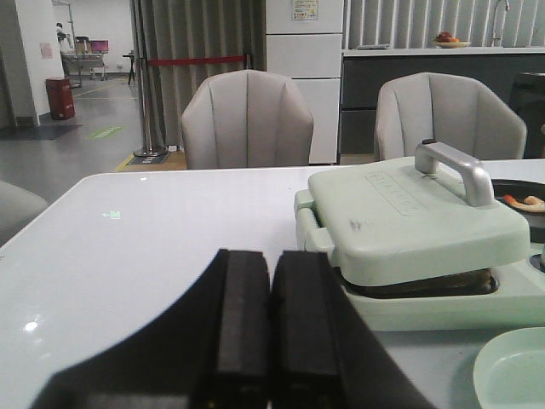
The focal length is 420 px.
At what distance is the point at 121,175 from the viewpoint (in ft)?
2.929

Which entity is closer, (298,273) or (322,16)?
(298,273)

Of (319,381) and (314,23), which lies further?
(314,23)

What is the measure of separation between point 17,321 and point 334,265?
1.075ft

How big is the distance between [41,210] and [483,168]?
27.08 inches

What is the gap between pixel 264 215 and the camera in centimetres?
68.5

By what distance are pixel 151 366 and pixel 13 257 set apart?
599mm

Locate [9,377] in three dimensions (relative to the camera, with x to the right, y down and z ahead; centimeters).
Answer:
(-22.5, 16.3, 35.7)

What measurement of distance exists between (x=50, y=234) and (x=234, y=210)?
0.278 metres

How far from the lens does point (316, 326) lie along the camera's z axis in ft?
0.258

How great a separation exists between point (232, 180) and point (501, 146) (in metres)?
0.923

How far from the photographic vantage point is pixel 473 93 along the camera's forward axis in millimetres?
1361

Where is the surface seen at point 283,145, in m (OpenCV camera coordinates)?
(0.040, -0.150, 1.552)

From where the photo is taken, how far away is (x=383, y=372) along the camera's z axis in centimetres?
6.6

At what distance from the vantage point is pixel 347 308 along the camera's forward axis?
0.087 meters

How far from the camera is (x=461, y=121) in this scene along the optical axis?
4.480 ft

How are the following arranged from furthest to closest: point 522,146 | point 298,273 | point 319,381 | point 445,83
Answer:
point 445,83 > point 522,146 > point 298,273 > point 319,381

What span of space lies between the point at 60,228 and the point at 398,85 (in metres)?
1.093

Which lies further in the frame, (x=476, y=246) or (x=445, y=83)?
(x=445, y=83)

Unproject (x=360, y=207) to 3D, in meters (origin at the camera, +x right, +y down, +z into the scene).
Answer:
(0.090, 0.023, 0.431)

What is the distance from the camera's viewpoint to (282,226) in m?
0.642

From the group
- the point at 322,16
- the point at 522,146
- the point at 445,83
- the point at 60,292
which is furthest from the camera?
the point at 322,16

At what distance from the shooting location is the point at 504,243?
351mm
